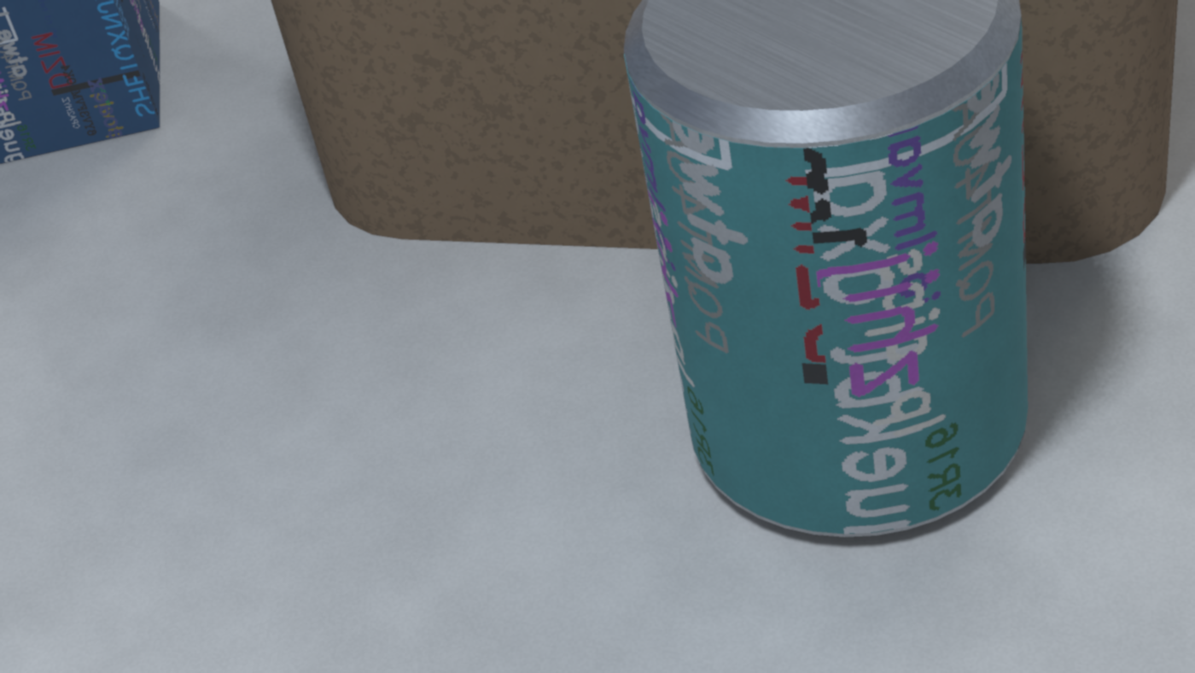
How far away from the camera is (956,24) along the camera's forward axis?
36.0 centimetres

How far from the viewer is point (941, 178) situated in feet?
1.173

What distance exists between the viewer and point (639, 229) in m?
0.497

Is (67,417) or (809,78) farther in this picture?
(67,417)

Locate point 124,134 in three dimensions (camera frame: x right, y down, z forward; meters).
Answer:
(-0.136, -0.058, 0.574)

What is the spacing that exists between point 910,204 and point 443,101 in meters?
0.160

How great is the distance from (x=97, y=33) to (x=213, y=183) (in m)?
0.052

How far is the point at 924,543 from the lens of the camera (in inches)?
16.33

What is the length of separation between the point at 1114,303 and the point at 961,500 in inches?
2.98

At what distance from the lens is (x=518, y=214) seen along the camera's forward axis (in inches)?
19.80

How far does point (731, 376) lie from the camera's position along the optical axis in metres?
0.396

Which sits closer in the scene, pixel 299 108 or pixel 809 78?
pixel 809 78

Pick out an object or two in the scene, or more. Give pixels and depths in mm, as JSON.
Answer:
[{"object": "can", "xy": [840, 248], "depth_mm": 362}]

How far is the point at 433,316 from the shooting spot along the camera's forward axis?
1.620 ft

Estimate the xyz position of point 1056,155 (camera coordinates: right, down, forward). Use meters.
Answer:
(0.104, -0.041, 0.452)

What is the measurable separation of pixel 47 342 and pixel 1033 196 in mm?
248

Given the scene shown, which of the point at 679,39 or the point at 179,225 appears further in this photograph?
the point at 179,225

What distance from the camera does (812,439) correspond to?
1.301ft
